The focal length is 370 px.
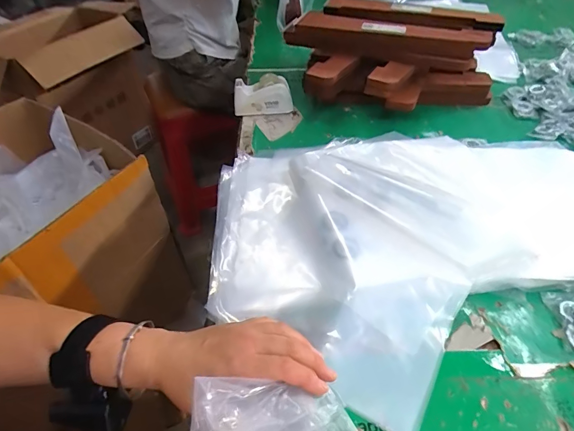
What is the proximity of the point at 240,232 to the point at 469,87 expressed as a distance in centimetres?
57.5

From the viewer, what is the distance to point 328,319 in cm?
41.6

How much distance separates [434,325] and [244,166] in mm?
376

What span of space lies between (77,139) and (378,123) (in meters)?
0.584

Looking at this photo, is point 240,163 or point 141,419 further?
point 141,419

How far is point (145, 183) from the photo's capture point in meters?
0.631

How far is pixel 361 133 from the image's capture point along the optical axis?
27.92 inches

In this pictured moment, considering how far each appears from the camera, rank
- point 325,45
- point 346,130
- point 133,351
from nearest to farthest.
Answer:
point 133,351 → point 346,130 → point 325,45

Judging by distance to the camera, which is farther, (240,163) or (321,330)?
(240,163)

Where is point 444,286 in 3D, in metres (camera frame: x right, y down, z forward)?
(0.185, 0.084, 0.431)

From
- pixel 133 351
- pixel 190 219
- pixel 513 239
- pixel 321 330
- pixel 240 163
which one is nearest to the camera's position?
pixel 133 351

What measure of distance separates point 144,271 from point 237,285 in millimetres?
341

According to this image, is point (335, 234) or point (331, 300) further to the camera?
point (335, 234)

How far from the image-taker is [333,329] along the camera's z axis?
407 mm

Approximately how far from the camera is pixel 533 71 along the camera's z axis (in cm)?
84.8

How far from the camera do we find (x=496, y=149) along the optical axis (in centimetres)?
61.5

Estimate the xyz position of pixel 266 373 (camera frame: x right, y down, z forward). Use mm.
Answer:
(-18, 135, 314)

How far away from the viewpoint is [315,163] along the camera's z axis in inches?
21.72

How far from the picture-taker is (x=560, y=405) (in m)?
0.359

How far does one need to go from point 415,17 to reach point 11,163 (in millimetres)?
867

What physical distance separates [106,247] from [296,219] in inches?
13.81

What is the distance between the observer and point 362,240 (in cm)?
47.1

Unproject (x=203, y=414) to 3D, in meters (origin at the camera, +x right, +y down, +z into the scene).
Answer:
(-0.059, 0.140, 0.259)
